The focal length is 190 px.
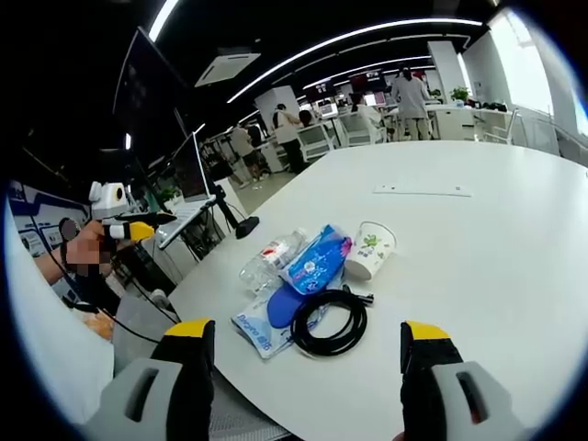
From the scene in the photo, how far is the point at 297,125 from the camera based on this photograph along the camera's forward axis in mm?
2915

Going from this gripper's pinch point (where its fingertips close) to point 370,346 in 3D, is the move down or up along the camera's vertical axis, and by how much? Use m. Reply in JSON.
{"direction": "down", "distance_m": 0.099}

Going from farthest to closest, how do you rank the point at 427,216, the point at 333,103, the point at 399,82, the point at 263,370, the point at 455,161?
the point at 333,103, the point at 399,82, the point at 455,161, the point at 427,216, the point at 263,370

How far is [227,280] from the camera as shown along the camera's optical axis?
17.91 inches

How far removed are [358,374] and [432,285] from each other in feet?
0.564

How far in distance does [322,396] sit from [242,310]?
0.234 meters

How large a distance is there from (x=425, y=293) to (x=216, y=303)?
422 mm

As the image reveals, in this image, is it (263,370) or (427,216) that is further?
(427,216)

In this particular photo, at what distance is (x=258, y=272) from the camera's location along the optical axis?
1.284 ft

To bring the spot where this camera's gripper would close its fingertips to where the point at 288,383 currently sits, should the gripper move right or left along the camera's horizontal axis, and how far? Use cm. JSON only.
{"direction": "left", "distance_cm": 3.0}

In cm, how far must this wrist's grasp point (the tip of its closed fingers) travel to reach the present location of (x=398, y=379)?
16.4

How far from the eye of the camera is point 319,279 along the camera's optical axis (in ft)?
1.048

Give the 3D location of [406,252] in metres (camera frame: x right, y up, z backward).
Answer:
(0.191, -0.039, -0.320)

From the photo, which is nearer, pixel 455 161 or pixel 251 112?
pixel 455 161

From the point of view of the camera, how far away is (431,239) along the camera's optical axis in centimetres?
31.7

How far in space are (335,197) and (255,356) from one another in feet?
1.640

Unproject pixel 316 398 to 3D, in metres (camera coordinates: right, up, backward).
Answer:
(0.017, -0.211, -0.177)

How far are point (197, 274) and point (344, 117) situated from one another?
9.233ft

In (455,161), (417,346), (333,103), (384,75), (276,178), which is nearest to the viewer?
(417,346)

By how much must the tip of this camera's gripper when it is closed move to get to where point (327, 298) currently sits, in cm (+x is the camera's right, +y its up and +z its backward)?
(2.7, -4.9, -16.2)

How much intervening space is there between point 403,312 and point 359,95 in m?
3.187

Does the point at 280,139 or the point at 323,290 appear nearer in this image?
the point at 323,290

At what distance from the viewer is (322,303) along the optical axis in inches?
11.39

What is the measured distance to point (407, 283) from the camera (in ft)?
0.884

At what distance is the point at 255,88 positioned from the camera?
4163 mm

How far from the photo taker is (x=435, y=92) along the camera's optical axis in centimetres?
315.9

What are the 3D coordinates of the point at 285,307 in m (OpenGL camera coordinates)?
(-0.030, -0.129, -0.312)
